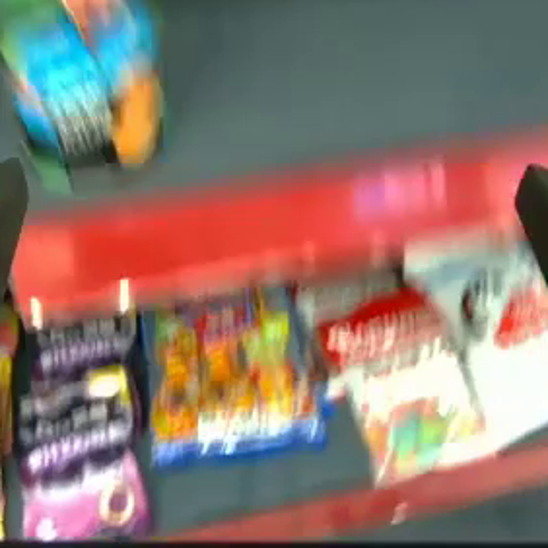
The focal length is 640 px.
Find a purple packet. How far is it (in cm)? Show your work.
Location: (88, 506)
Opposite edges: (23, 502), (144, 493)
Span in the image = sqrt((144 - 23)^2 + (502 - 493)^2) = 121 px
Physical span: about 10.5 cm
Distance from the camera = focal length * physical span / span in the image = 640 * 10.5 / 121 = 55.5 cm
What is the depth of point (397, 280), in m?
0.687
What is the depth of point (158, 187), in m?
0.257
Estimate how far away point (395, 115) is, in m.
0.286
